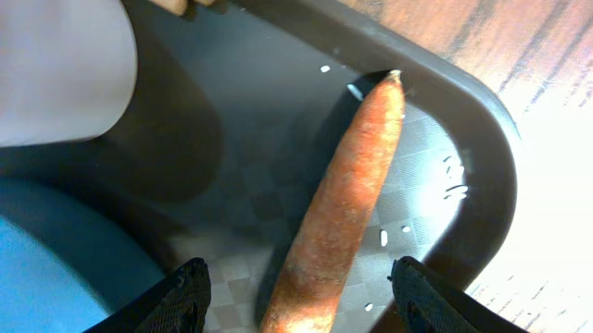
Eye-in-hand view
how much sideways and how much vertical for the gripper to target the orange carrot at pixel (326, 244)
1 cm to the right / 0 cm up.

Project the fingertip-to-orange carrot at pixel (326, 244) vector onto the approach axis: how long is it?
1 cm.

